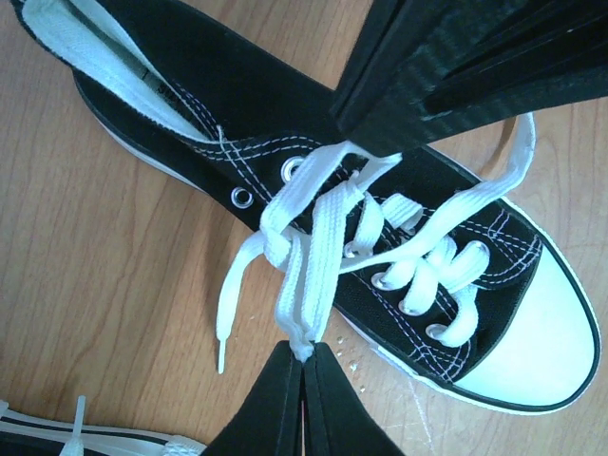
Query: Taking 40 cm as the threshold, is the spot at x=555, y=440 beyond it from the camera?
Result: nope
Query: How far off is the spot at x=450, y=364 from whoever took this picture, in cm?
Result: 14.8
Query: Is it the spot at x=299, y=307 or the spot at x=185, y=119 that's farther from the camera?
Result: spot at x=185, y=119
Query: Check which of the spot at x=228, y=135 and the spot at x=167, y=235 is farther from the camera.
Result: spot at x=167, y=235
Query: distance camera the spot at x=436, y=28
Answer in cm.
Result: 5.7
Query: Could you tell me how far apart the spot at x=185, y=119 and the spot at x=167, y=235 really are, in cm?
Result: 6.3
